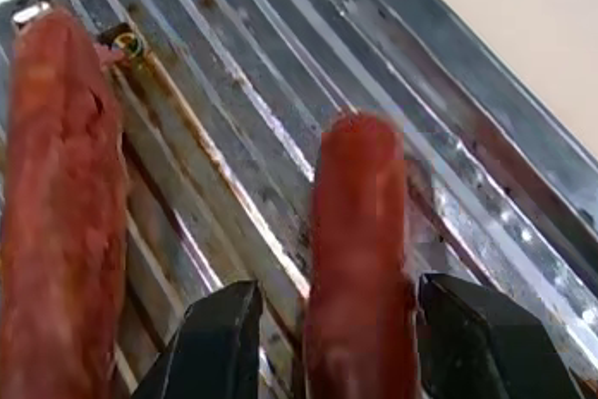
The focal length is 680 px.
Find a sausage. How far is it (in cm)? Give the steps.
Pixel: (64, 220)
Edge pixels: (0, 297), (121, 304)
Span in the image = √((121 - 0)² + (304 - 297)²) = 121 px
Actual span ≈ 1.8 cm
Depth = focal length · actual span / span in the image = 680 · 1.8 / 121 = 10.1 cm
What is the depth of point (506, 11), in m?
0.144
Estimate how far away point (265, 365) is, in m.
0.118
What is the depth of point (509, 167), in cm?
12.1
